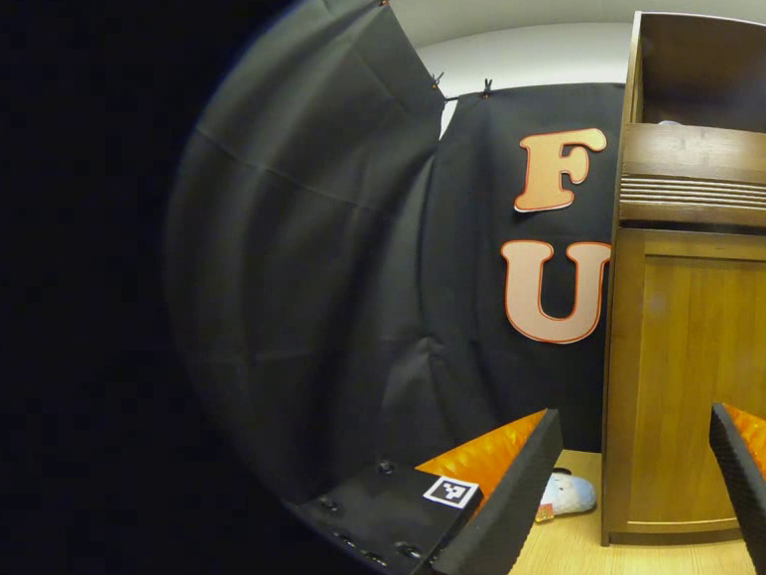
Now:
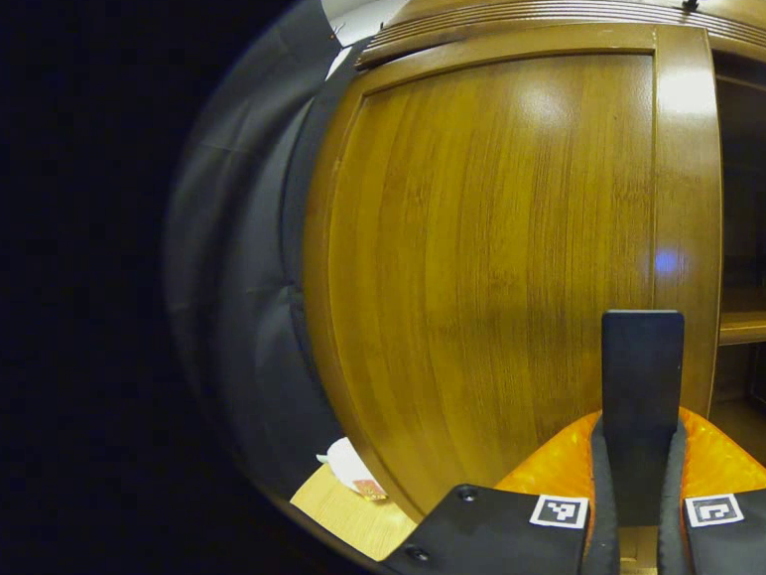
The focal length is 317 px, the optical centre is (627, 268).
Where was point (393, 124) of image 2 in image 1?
[682, 288]
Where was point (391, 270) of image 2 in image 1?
[690, 373]
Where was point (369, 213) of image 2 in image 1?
[674, 342]
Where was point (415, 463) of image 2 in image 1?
[661, 479]
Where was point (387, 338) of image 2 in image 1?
[680, 407]
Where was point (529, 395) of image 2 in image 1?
hidden
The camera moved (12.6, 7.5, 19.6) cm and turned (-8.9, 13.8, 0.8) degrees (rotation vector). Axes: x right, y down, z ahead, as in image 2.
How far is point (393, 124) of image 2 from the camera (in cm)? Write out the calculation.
Match in image 1: (682, 288)
Lens distortion: too large to triangulate
Depth by eye ≈ 14.0 cm
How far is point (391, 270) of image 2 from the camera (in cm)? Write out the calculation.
Match in image 1: (690, 373)
Lens distortion: too large to triangulate
Depth by eye ≈ 14.8 cm
